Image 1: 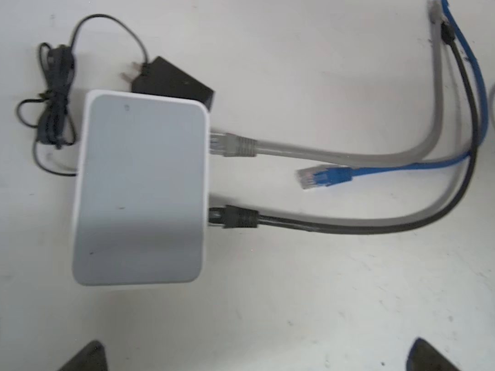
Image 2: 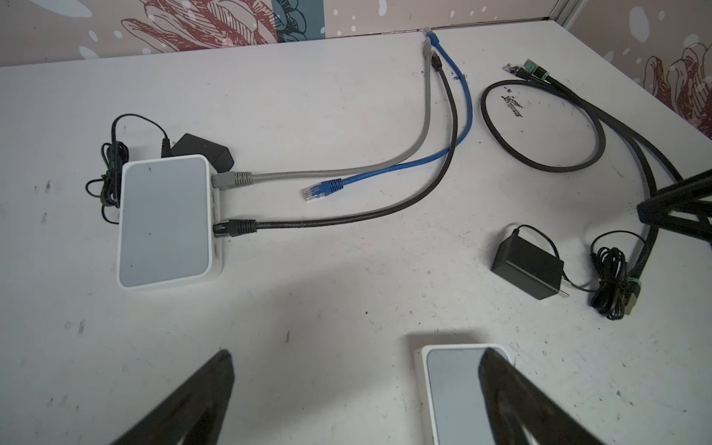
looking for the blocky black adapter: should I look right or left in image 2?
Right.
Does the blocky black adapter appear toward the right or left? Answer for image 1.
Left.
